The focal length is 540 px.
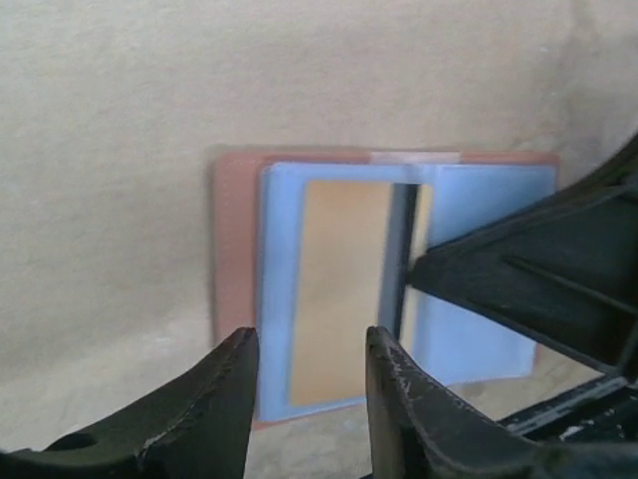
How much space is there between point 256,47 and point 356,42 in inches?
1.49

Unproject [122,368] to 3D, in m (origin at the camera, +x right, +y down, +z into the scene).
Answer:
(-0.066, 0.043, 0.181)

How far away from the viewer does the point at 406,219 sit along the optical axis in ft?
0.683

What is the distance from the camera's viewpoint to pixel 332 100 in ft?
0.639

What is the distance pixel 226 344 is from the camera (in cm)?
12.8

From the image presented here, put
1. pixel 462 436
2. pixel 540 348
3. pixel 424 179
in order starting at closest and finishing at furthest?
pixel 462 436, pixel 424 179, pixel 540 348

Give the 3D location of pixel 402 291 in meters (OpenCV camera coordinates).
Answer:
(0.034, 0.021, 0.216)

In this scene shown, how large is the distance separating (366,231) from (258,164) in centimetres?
4.7

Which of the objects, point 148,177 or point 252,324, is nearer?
point 148,177

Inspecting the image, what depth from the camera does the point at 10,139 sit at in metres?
0.155

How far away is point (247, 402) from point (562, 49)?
0.208 m

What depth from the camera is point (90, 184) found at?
166 mm

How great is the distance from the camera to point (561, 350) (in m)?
0.184

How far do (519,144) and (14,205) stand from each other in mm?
197

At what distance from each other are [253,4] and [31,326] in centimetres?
12.3

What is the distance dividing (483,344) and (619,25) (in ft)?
0.538

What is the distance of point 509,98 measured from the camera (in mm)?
229

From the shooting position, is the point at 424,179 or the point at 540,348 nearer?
the point at 424,179

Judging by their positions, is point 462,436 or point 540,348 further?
point 540,348

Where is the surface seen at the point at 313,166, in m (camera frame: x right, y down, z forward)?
(-0.002, -0.025, 0.188)

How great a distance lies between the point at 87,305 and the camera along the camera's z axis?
17.3cm

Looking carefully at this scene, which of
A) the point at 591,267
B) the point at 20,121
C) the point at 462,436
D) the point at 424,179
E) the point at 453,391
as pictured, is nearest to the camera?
the point at 462,436

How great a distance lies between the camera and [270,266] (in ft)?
0.640
